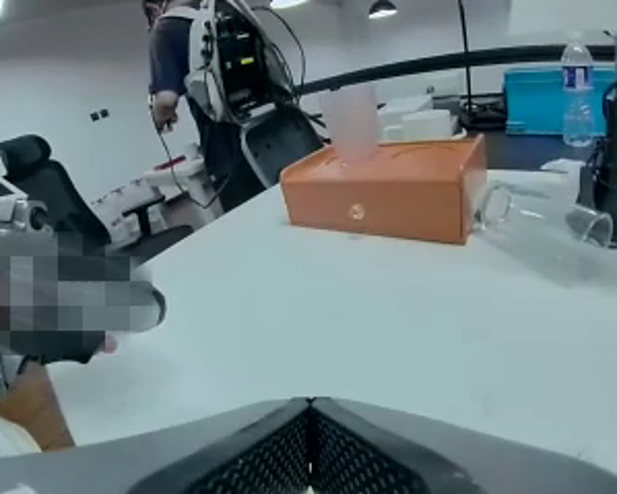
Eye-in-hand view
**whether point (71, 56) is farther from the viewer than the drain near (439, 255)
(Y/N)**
I don't see a drain.

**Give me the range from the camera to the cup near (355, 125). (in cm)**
38.2 cm

